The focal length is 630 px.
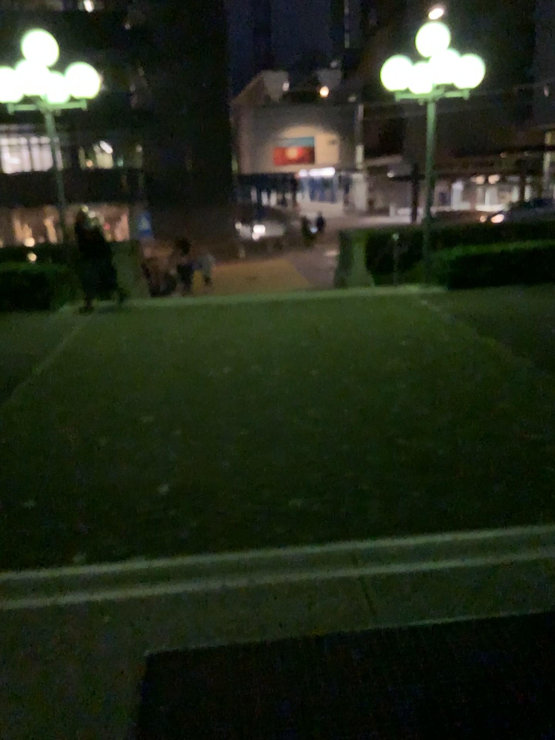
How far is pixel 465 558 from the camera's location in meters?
2.57

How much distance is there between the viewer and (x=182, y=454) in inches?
183

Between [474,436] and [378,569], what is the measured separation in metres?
2.47

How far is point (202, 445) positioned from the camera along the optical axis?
15.7 ft

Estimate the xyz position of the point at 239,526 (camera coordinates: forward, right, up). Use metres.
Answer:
(3.63, -0.21, -0.95)

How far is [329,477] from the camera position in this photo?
13.8 ft

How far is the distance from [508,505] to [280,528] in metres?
1.34

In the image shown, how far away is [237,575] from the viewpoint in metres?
2.50

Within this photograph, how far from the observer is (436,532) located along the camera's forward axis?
11.2 feet

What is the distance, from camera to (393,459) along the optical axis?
14.5 ft

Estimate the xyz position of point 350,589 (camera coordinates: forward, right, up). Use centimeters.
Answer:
(238, 28, -86)

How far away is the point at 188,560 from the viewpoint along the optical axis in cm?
266

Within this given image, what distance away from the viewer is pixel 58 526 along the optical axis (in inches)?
145

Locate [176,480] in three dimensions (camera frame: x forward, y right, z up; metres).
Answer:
(4.25, -0.68, -0.80)
